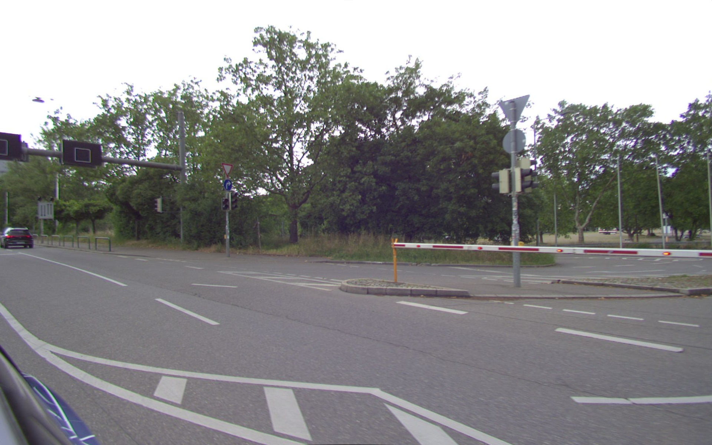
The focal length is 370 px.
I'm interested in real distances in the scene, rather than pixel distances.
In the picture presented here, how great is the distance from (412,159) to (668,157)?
28.7 metres

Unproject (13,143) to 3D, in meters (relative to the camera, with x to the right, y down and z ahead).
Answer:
(-16.81, -3.77, 18.46)

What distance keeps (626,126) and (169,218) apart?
132 feet

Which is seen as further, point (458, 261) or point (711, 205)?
point (711, 205)

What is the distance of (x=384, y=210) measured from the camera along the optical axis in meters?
20.5

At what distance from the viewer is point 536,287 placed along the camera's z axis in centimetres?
922

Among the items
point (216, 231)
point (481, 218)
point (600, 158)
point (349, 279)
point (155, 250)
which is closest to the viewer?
point (349, 279)

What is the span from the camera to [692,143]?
31.0 meters

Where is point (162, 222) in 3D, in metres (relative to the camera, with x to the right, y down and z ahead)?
(-13.42, 0.06, 26.49)

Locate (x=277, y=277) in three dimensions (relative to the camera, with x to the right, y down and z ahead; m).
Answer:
(-2.30, 1.72, 11.74)

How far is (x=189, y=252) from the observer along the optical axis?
2286 cm

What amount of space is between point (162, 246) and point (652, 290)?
26347 mm

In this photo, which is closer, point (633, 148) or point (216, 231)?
point (216, 231)

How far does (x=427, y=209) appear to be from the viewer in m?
19.8

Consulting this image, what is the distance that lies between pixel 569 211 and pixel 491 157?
2742cm

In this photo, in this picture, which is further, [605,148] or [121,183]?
[605,148]

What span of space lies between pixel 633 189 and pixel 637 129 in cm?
536

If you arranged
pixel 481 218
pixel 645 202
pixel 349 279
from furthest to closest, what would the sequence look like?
pixel 645 202 → pixel 481 218 → pixel 349 279

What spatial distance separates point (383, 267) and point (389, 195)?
267 inches

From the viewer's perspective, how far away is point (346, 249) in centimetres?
1831

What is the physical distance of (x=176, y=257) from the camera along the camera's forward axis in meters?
19.7

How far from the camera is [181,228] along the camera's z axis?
81.9ft

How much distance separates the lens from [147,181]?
26608mm
